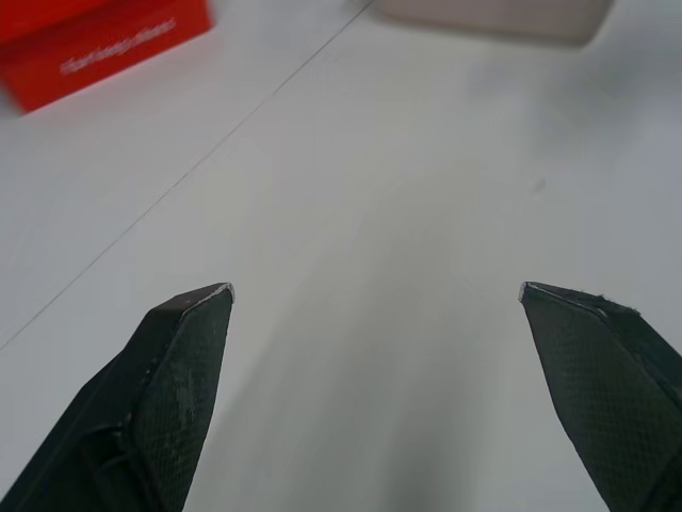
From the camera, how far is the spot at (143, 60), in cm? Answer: 40.3 centimetres
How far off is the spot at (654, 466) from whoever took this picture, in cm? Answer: 6.1 centimetres
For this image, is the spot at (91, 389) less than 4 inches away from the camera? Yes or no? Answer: yes
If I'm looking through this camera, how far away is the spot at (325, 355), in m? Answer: 0.218 metres
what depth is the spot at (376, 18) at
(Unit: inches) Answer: 16.0 inches
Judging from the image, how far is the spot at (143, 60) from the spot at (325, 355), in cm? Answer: 35.5 centimetres
